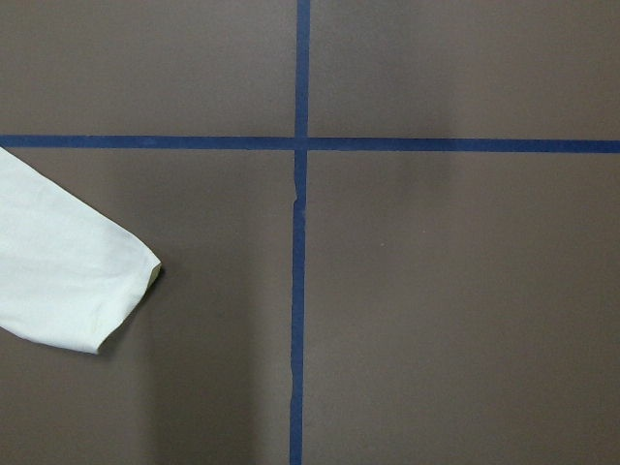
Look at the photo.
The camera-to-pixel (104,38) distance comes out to 35.2 centimetres.
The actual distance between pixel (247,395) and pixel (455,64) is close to 30.7 centimetres.
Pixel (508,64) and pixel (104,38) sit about 31.5 centimetres from each other.
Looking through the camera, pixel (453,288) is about 35.1 centimetres away.
